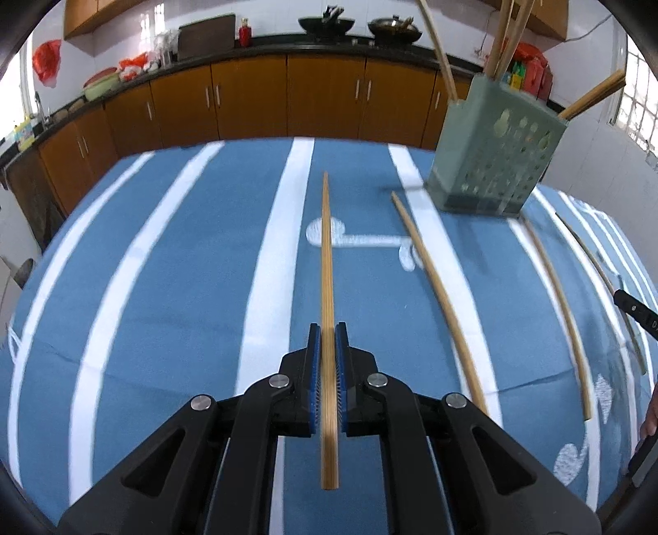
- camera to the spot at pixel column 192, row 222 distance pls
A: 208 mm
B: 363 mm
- A
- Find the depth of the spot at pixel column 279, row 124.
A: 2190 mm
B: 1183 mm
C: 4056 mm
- B
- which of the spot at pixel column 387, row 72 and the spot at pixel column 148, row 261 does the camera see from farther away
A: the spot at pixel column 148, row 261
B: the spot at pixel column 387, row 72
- B
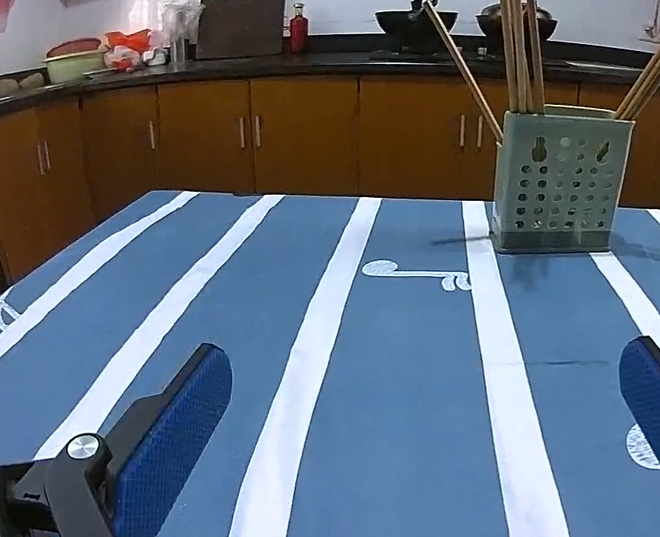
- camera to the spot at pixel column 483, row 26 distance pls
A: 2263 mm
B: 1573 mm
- B
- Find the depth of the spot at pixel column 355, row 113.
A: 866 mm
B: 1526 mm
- B
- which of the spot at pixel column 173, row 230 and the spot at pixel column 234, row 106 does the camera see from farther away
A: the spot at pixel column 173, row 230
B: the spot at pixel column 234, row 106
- B
